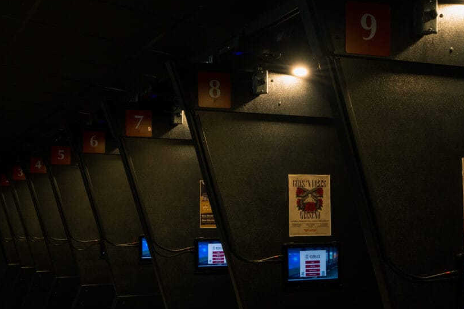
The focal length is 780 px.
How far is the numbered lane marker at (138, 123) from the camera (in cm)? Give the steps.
Edge pixels: (138, 110), (138, 137)
Real size across the view: about 15.5 cm
Size in pixels = 137 - 110 = 27 px
Depth = focal length * real size / size in pixels = 780 * 15.5 / 27 = 447.8 cm
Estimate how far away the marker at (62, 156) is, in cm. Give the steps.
Edge pixels: (50, 155), (70, 155)
Real size across the view: about 17.1 cm
Size in pixels = 70 - 50 = 20 px
Depth = focal length * real size / size in pixels = 780 * 17.1 / 20 = 666.9 cm
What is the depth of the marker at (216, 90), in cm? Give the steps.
Edge pixels: (214, 72), (214, 108)
Real size across the view: about 15.5 cm
Size in pixels = 108 - 72 = 36 px
Depth = focal length * real size / size in pixels = 780 * 15.5 / 36 = 335.8 cm
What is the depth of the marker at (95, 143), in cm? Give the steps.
Edge pixels: (82, 141), (105, 141)
Real size across the view: about 16.3 cm
Size in pixels = 105 - 82 = 23 px
Depth = focal length * real size / size in pixels = 780 * 16.3 / 23 = 552.8 cm
